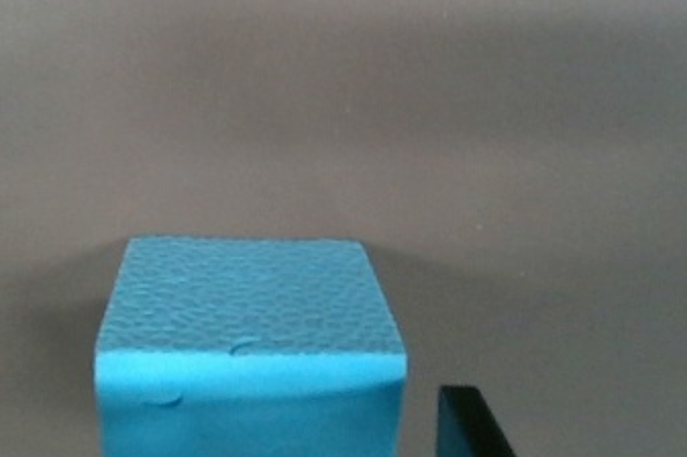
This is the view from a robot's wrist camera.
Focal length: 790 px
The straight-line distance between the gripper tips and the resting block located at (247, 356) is 2.3 centimetres.
